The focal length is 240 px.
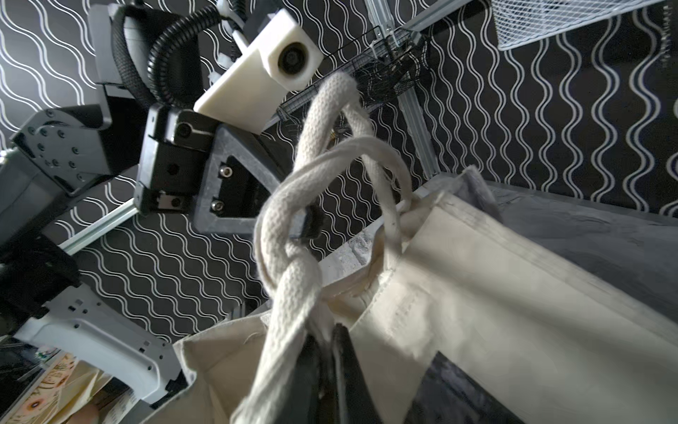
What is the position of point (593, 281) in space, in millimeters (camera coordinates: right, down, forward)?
(132, 35, 118)

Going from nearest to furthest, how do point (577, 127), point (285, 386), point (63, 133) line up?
point (285, 386), point (63, 133), point (577, 127)

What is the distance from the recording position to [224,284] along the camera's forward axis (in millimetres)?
682

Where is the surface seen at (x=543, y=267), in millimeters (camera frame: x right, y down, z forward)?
(116, 31, 127)

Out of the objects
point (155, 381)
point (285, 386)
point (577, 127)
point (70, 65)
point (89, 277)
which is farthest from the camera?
point (89, 277)

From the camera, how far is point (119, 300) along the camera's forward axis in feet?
1.962

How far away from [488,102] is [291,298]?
62.5 cm

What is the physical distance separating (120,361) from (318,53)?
1.589 ft

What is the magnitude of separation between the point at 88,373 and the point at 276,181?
36.54 inches

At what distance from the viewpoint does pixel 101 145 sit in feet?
0.607

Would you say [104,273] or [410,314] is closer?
[410,314]

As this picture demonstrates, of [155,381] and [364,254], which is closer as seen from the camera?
[155,381]

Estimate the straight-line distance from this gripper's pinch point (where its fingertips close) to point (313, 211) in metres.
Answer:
0.058

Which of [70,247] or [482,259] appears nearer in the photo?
[482,259]

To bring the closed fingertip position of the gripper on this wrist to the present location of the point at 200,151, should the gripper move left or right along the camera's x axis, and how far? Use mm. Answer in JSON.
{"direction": "left", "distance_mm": 78}

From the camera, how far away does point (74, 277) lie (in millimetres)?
352

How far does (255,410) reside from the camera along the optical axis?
0.075 meters

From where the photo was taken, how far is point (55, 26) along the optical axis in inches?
17.31

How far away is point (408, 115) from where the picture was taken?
727 millimetres

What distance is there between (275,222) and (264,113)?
118mm

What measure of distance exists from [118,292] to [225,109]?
677 millimetres

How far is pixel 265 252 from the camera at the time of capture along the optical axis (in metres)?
0.092

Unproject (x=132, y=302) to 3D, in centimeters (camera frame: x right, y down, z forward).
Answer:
(-50.2, 23.2, 61.0)

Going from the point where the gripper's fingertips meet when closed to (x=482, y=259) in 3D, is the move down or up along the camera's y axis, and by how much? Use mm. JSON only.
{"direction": "up", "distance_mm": 20}

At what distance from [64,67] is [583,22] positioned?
2.636ft

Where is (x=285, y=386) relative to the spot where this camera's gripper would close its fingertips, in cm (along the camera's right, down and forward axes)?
(-1.1, -0.1, -2.4)

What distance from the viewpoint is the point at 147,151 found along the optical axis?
0.454 feet
